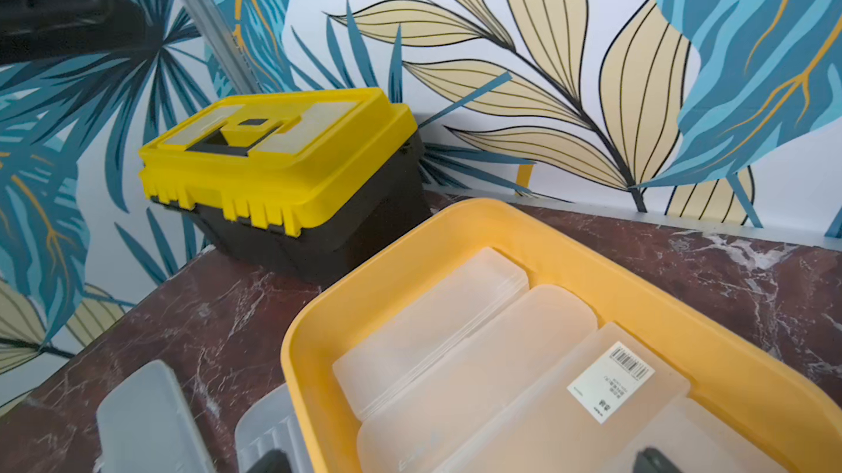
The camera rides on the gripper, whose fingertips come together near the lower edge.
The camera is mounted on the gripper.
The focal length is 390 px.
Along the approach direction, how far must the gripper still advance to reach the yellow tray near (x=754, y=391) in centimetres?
Approximately 11.4 centimetres.
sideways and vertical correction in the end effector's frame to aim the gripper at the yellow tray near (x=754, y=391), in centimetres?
Right: 17.8 centimetres / down: 9.2 centimetres.
